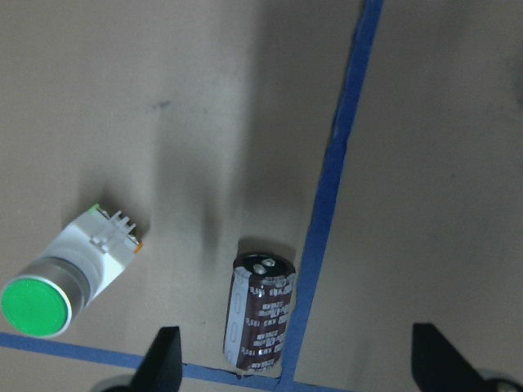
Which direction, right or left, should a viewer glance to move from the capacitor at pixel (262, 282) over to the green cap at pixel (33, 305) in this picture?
left
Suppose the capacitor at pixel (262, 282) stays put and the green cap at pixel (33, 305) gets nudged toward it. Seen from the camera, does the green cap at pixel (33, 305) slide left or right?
right
